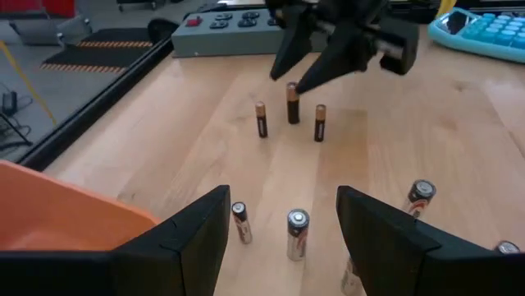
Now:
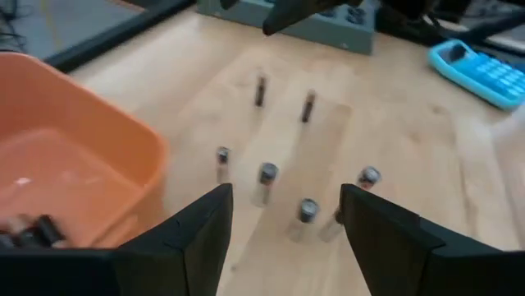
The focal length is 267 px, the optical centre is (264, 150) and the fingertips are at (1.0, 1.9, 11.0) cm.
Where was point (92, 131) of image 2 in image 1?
[83, 223]
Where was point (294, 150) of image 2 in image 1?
[318, 178]
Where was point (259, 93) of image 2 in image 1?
[261, 124]
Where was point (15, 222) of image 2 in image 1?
out of view
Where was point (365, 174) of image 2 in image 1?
[416, 190]
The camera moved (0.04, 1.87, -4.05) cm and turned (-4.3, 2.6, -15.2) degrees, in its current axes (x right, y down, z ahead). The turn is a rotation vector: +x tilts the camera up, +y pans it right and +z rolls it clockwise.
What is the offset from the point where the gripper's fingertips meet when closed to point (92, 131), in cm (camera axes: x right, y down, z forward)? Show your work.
In image 1: (83, 223)
Lens distortion: small
Corrected for the turn = (83, 223) rotated by (4.3, -2.6, 15.2) degrees = (56, 152)
Disparity in x = 56 - 92 = -36 px
Pixels from centre = 56 - 264 = -208 px
Depth = (focal length · move right - pixels from centre · move ahead) / disparity = (267 · 0.04 - (-208) · (-4.05)) / (-36) = (10.68 - 842.4) / (-36) = -831.72 / (-36) = 23.1 cm
Right of the camera ≈ -15.1 cm
Down from the camera ≈ -1.7 cm
From the fingertips = (right, down, depth) - fingertips = (-15.1, -1.7, 23.1) - (1.0, 1.9, 11.0) = (-16.1, -3.6, 12.1) cm
Would closing now pinch that exact spot? no
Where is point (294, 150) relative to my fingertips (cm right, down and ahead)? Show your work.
In image 1: (318, 178)
Lens distortion: small
Corrected for the turn = (318, 178) rotated by (4.3, -2.6, 15.2) degrees = (299, 169)
Disparity in y = 169 - 150 = 19 px
Pixels from centre = 169 - 150 = 19 px
Depth = (focal length · move down - pixels from centre · move ahead) / disparity = (267 · 1.87 - 19 · (-4.05)) / 19 = (499.29 - (-76.95)) / 19 = 576.24 / 19 = 30.3 cm
Right of the camera = (x - centre x) · depth / focal length = (294 - 264) · 30.3 / 267 = 3.4 cm
Down from the camera = (y - centre y) · depth / focal length = (150 - 150) · 30.3 / 267 = 0.0 cm
From the fingertips = (right, down, depth) - fingertips = (3.4, 0.0, 30.3) - (1.0, 1.9, 11.0) = (2.4, -1.9, 19.3) cm
Would closing now pinch that exact spot? no
